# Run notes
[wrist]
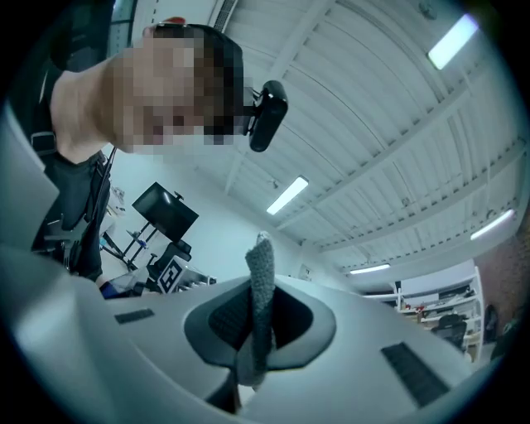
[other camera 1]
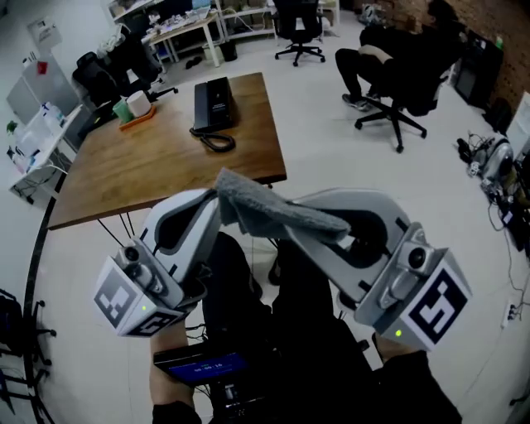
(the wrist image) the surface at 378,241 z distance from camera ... 2.46 m
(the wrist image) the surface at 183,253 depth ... 2.17 m
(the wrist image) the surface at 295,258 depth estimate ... 3.41 m
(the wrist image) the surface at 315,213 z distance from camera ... 2.76 m
